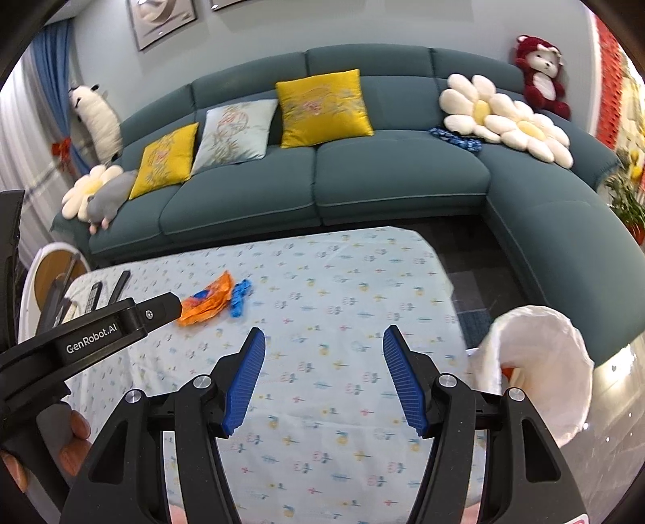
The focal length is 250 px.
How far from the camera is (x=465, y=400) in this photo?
67mm

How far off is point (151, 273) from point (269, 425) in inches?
20.31

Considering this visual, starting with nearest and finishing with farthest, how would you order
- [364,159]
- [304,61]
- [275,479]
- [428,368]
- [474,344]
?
[428,368]
[275,479]
[474,344]
[364,159]
[304,61]

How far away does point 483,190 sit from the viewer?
0.788m

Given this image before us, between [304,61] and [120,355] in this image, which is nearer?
[120,355]

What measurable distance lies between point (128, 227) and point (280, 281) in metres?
1.029

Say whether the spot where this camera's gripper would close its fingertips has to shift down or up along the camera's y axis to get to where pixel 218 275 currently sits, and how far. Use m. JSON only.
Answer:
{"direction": "up", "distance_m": 0.027}

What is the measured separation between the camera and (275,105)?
1.077 metres

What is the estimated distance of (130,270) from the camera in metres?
0.587

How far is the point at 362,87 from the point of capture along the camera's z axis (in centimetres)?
103.7

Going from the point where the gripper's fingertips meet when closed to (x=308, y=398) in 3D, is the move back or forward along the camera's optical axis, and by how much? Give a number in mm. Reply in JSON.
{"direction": "forward", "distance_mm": 191}

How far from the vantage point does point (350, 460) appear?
0.251 m

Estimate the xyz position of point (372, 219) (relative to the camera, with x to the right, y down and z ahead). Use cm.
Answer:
(18.2, -19.7, 92.5)

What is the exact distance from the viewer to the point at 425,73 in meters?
0.998

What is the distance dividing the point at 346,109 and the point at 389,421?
116.2 cm

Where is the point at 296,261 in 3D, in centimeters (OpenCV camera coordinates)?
(-5.5, -1.8, 50.6)

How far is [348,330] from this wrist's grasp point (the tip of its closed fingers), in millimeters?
265

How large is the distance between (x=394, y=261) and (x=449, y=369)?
0.756ft

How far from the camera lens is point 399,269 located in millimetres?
452

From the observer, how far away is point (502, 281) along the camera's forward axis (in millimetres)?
879

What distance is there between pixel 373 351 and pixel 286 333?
0.144m

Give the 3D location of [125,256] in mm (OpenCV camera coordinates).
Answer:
(-1044, -73, 1009)

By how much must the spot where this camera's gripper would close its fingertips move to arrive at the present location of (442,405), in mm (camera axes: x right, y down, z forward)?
(40, 10, -58)

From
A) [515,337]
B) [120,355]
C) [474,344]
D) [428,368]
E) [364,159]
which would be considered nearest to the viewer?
[428,368]

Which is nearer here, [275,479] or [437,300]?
[275,479]

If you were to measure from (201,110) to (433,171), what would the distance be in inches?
52.73

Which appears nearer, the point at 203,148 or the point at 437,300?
the point at 437,300
